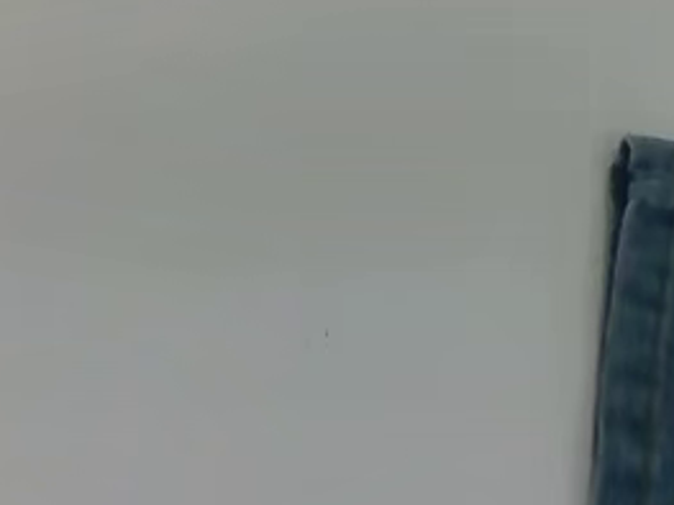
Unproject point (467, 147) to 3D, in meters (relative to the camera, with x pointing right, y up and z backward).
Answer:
(0.041, 0.033, -0.487)

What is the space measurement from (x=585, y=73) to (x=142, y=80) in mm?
140

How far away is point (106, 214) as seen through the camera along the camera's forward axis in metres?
0.476

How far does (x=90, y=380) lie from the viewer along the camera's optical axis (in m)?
0.454

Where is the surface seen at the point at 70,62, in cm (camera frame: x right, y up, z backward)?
(-8.2, 5.9, -49.9)

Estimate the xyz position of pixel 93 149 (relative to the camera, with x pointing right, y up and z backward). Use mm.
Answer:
(-73, 31, -485)

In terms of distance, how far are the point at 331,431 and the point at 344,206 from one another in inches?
2.85

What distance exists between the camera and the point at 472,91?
19.52 inches

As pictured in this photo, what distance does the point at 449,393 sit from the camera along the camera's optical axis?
452 millimetres

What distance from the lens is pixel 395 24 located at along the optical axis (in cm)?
50.7

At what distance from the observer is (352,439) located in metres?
0.446

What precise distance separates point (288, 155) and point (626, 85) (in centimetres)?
11.1

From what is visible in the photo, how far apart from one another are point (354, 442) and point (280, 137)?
0.102 metres

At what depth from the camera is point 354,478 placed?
44.1cm

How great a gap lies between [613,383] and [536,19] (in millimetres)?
129

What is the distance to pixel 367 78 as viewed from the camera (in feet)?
1.634

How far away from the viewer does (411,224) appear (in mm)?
475

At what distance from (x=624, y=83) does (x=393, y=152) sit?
0.079 meters
